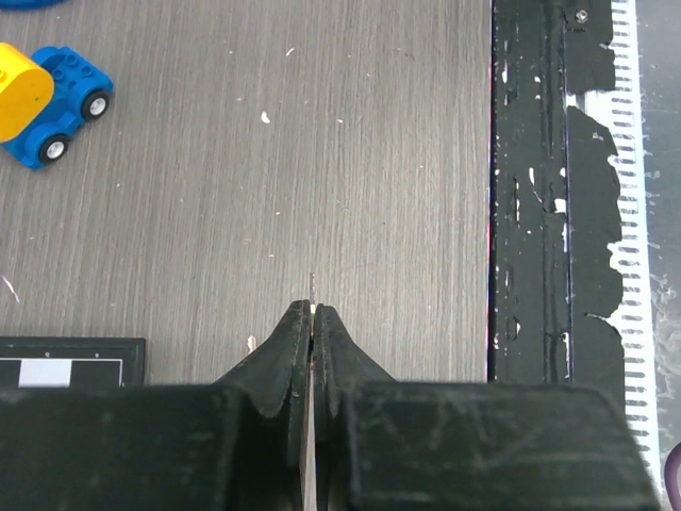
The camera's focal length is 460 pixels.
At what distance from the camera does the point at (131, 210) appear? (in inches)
Close to 14.2 in.

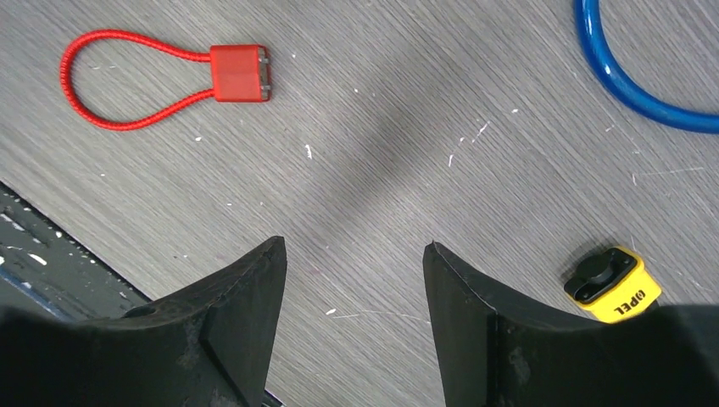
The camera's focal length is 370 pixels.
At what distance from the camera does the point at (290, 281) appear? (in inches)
Close to 11.0 in.

